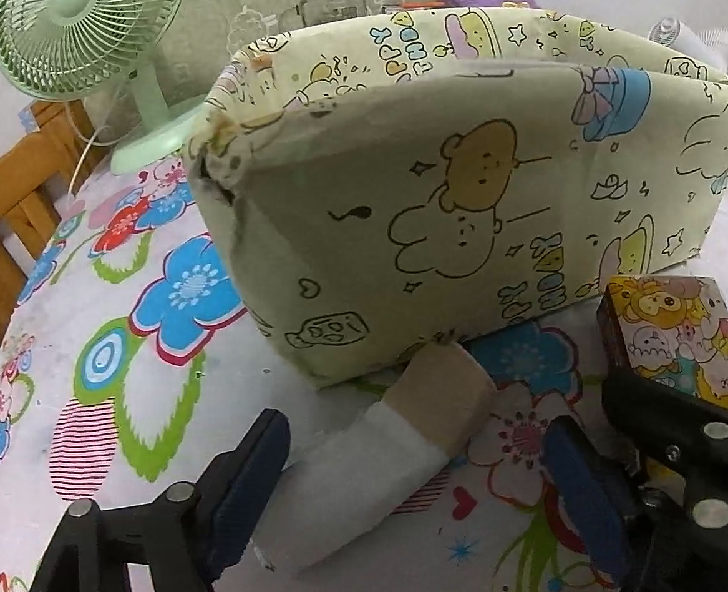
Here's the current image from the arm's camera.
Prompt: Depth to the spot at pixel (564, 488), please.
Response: Around 0.079 meters.

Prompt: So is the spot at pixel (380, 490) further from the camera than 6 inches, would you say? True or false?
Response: false

